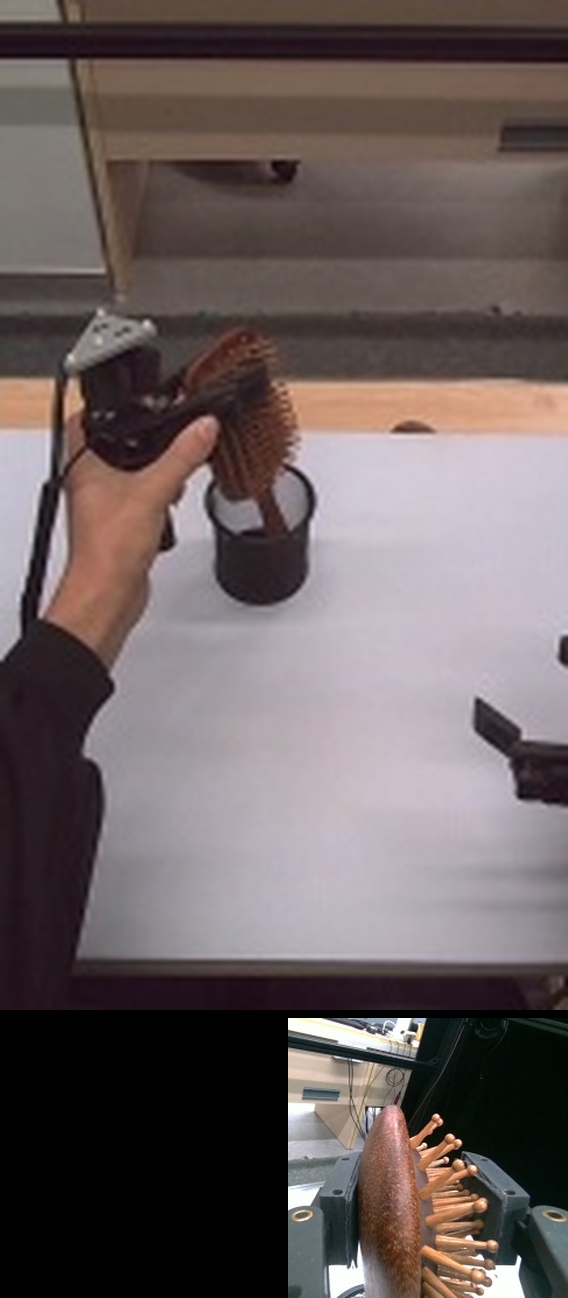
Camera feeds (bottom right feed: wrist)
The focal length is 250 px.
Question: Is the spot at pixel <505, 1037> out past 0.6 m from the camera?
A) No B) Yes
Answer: B

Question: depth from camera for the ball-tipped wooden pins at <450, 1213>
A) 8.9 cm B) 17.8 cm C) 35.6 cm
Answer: A

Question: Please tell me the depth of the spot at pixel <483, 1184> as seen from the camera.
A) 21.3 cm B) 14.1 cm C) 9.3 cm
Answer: C

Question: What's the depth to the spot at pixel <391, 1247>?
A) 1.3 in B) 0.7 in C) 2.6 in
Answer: C

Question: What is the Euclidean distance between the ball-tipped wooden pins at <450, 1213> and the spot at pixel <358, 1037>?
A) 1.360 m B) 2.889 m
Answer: A

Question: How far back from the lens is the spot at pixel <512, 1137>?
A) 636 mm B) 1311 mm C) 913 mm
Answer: B

